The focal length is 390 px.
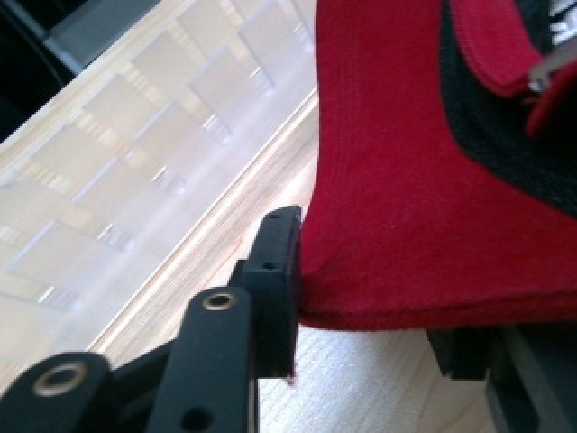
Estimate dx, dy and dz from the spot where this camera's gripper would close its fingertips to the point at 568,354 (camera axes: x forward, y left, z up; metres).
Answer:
(-0.056, -0.025, -0.014)

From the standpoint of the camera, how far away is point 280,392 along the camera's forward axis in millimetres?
186

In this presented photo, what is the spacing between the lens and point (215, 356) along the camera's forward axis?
6.0cm

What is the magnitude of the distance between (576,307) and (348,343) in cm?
16.5

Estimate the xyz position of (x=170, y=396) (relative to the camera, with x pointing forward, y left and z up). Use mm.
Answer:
(54, 16, -24)

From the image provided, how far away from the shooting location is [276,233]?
10.0cm

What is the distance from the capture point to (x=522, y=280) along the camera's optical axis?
0.199ft

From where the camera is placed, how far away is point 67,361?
6.3cm

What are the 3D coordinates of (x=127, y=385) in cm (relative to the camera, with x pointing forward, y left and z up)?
(6.8, 2.7, -2.8)

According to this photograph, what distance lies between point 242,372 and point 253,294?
2.6 cm

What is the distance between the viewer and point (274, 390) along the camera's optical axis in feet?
0.615

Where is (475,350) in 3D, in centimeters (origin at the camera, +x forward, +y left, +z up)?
(7.8, -3.9, -2.8)

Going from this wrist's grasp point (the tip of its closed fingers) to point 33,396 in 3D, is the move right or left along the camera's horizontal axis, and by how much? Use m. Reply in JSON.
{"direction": "left", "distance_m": 0.053}

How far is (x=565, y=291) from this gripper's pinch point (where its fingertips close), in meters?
0.062

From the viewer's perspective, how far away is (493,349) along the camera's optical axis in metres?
0.074

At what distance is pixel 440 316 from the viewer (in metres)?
0.070

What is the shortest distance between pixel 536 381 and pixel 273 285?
49 mm

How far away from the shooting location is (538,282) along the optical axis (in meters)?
0.059

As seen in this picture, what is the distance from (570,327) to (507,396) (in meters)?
0.018
